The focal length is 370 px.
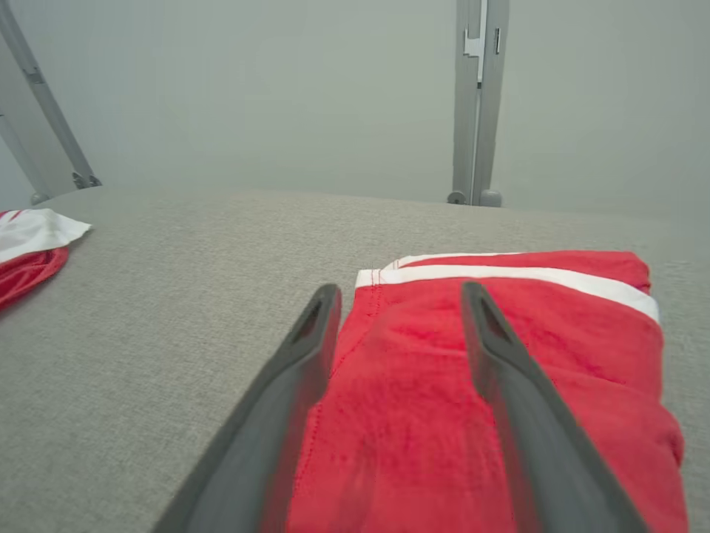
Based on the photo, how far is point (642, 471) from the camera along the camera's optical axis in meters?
0.111

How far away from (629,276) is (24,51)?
1.242 m

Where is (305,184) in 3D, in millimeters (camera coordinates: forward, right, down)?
(810, -108, -179)

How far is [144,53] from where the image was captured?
2.511 ft

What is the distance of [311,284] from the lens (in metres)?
0.277

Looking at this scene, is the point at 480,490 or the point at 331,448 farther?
the point at 331,448

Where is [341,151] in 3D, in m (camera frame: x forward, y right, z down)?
(0.734, -0.027, -0.230)

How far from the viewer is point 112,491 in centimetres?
17.9

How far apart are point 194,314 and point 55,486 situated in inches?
4.59

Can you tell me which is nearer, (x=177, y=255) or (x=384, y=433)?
(x=384, y=433)

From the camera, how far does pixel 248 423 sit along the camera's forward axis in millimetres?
73

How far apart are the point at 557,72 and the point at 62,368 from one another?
0.679 metres

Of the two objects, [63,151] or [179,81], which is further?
[63,151]

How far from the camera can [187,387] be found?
0.218m

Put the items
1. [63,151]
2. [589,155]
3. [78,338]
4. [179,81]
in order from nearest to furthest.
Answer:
[78,338]
[589,155]
[179,81]
[63,151]

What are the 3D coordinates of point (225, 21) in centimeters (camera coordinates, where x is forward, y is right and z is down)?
(66.8, -23.4, -44.2)

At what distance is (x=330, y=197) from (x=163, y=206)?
198 millimetres

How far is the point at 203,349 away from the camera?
9.45 inches

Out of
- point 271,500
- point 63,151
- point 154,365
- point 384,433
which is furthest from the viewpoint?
point 63,151

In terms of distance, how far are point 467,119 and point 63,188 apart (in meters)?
1.046

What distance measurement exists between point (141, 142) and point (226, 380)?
89.7 cm

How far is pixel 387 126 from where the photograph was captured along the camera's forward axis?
670 millimetres

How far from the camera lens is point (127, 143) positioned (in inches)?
36.54
